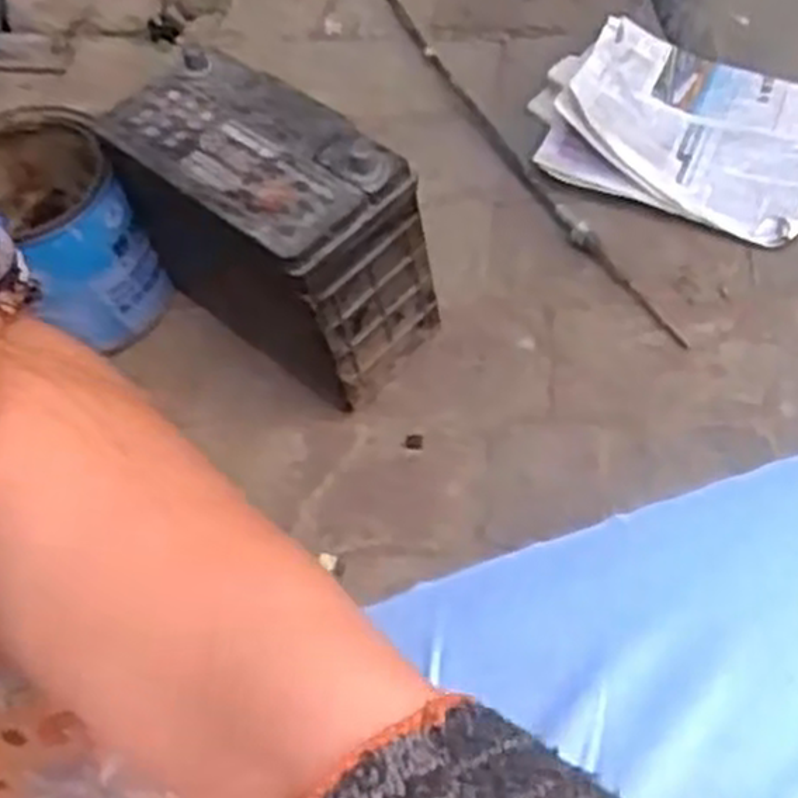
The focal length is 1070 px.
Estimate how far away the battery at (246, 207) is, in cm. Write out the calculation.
Edge pixels: (121, 101), (432, 333)
True span ~ 32.4 cm
Span in pixels = sqrt((432 - 121)**2 + (333 - 101)**2) = 388 px
Depth = focal length * true span / span in pixels = 1070 * 32.4 / 388 = 89.4 cm
